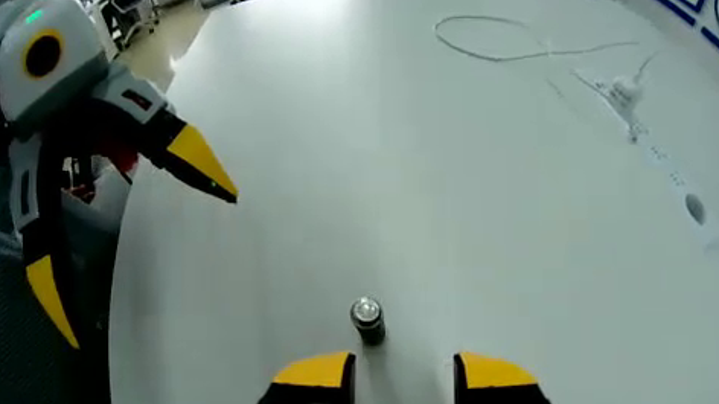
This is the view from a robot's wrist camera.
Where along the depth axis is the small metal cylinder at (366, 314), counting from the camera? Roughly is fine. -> In camera coordinates, the small metal cylinder at (366, 314) has a depth of 0.14 m.
